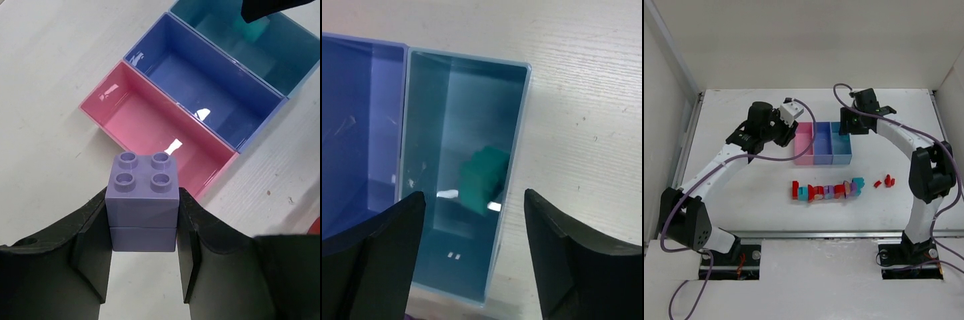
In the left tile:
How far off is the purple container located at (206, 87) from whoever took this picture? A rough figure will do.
Looks like 35 cm.

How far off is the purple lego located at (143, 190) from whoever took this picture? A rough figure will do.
Looks like 11 cm.

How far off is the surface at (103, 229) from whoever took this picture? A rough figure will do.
Looks like 11 cm.

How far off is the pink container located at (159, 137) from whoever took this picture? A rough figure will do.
Looks like 34 cm.

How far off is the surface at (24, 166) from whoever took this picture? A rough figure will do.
Looks like 36 cm.

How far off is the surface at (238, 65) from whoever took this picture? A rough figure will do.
Looks like 28 cm.

